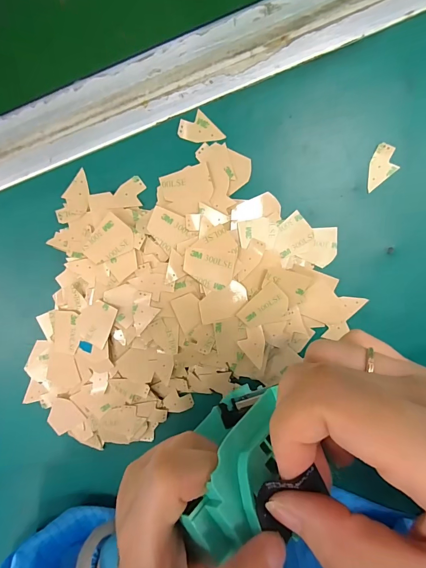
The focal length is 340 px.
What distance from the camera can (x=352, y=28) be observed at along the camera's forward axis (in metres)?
0.190

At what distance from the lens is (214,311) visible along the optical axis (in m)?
0.203

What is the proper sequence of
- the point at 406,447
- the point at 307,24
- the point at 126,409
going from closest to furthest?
the point at 406,447, the point at 307,24, the point at 126,409

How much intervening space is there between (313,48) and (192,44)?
68mm

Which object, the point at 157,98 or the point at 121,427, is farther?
the point at 121,427

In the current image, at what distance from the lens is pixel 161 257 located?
0.204 m

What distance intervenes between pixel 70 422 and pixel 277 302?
6.39 inches

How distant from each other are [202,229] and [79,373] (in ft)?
0.408

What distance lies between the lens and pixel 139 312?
8.03 inches

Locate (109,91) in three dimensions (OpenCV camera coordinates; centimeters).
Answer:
(-6.0, -11.1, 19.9)

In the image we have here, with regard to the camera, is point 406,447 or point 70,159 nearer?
point 406,447

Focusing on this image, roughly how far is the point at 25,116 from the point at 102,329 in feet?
0.441

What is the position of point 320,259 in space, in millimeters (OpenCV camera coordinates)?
(66, -15, 208)

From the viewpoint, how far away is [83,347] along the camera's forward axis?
214 millimetres

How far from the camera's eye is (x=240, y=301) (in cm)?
20.4

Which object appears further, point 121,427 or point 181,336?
point 121,427

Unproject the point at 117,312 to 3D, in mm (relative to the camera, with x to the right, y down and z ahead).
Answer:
(-58, 18, 205)

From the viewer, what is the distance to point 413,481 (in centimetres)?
8.7

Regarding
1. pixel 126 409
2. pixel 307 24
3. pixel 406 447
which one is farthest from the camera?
pixel 126 409

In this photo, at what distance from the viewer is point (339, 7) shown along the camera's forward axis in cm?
18.7

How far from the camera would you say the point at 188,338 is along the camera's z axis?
205 millimetres

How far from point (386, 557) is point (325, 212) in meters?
0.211

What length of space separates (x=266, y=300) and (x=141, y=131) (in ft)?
0.408
